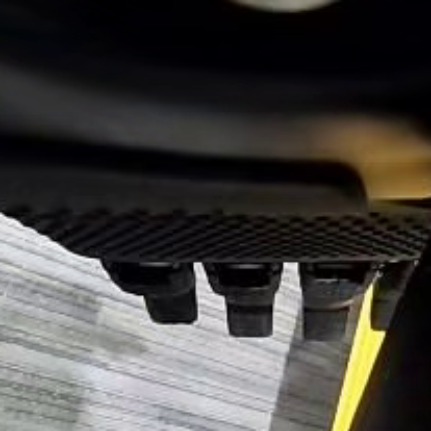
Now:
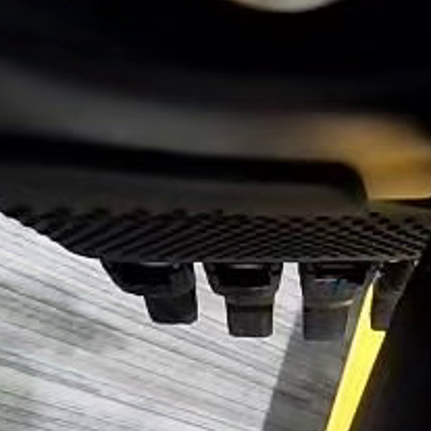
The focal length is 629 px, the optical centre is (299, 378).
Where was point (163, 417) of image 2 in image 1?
[175, 389]
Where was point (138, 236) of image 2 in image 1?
on the gripper
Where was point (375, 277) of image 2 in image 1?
on the gripper
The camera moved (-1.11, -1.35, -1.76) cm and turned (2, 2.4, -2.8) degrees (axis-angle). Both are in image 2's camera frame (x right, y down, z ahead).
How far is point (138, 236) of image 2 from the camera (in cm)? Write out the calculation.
Match in image 1: it moves with the camera, so can't triangulate
Depth ≈ 8.6 cm
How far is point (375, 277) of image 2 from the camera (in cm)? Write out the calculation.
Match in image 1: it moves with the camera, so can't triangulate
Depth ≈ 15.1 cm
